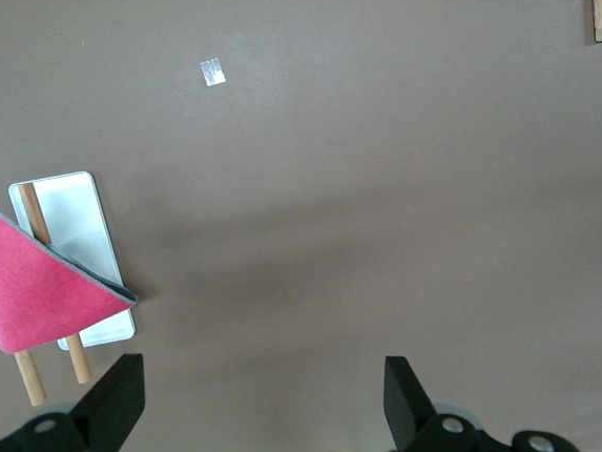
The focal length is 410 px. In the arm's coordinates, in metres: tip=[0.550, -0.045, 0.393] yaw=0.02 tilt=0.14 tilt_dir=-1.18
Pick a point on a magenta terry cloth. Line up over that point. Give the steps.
Magenta terry cloth: pixel (40, 299)
Spot straight below the gripper: (269, 191)
Error right in the image ≈ -0.248 m
Error up in the image ≈ -0.085 m
Image right, in the arm's axes = (cos(yaw), sin(yaw)) = (cos(0.02), sin(0.02)) = (1.000, 0.020)
Image up, in the arm's axes = (-sin(yaw), cos(yaw)) = (-0.020, 1.000)
Move = error right × image right + error up × image up = -0.248 × (1.000, 0.020) + (-0.085) × (-0.020, 1.000) = (-0.246, -0.090) m
Target = tip + move = (0.550, -0.045) + (-0.246, -0.090) = (0.304, -0.135) m
Length of the move = √((-0.246)² + (-0.090)²) = 0.262 m
Lined up before the move (within 0.02 m)? 0.262 ≥ 0.02, so no
